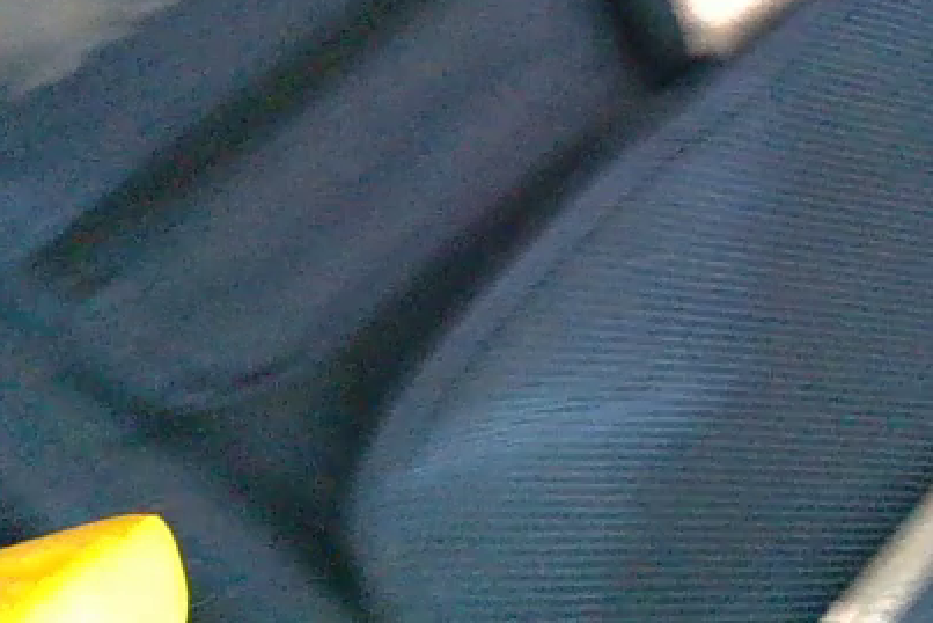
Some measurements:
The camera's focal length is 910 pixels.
Input: Measure how far the bag at pixel x=667, y=341 is from the gripper's fingertips.
A) 0.03 m B) 0.08 m C) 0.05 m D) 0.14 m
Output: B
